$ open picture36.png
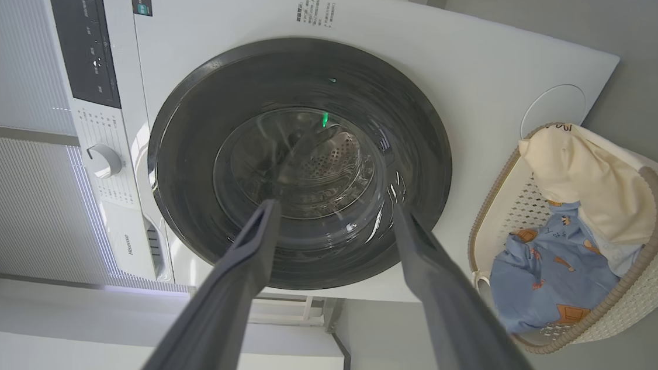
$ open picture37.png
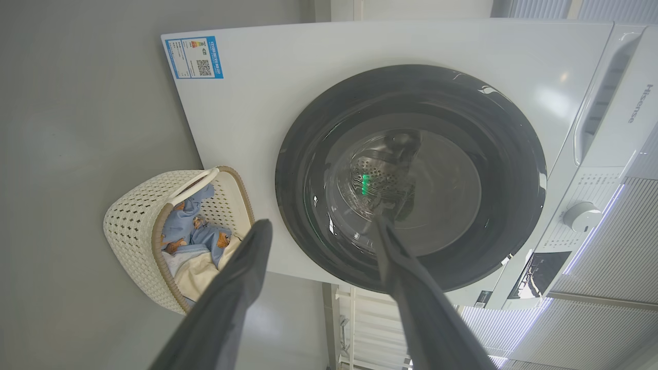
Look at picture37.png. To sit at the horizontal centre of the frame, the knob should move left.
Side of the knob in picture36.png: left.
